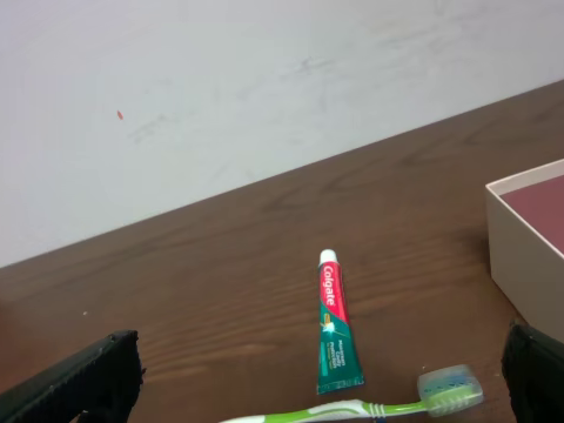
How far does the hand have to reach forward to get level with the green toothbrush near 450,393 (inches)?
3.6 inches
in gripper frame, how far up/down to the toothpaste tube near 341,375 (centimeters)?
15.4 centimeters down
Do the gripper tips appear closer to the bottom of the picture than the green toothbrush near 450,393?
no
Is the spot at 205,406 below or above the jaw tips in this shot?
below
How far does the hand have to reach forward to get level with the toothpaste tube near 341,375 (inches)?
4.9 inches
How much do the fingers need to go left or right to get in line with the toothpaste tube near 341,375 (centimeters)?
2.0 centimeters right
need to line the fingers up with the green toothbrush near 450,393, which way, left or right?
right
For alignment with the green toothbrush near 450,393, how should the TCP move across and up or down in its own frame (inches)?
3.4 inches right, 5.2 inches down
